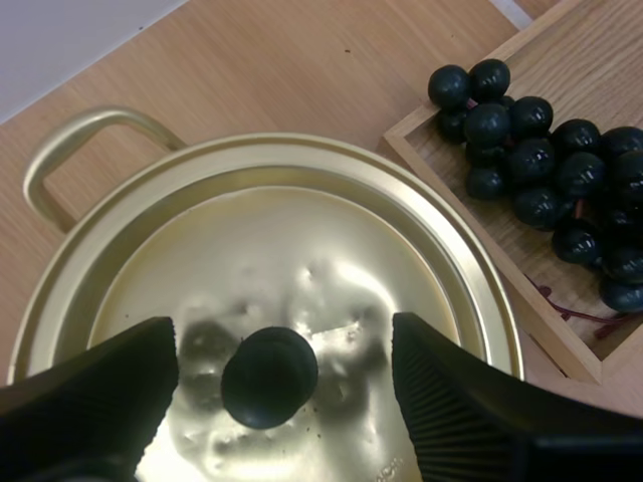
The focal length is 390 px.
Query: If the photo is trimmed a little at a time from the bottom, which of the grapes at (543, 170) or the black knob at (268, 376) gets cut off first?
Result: The black knob.
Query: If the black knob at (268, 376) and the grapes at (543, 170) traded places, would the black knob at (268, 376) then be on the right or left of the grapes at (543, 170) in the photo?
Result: Right.
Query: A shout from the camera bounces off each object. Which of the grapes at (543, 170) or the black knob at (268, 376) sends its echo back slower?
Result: The grapes.
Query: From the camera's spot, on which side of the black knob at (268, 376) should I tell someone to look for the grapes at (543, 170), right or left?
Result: Right.
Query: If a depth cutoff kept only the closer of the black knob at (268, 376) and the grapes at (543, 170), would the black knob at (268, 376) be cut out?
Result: No.
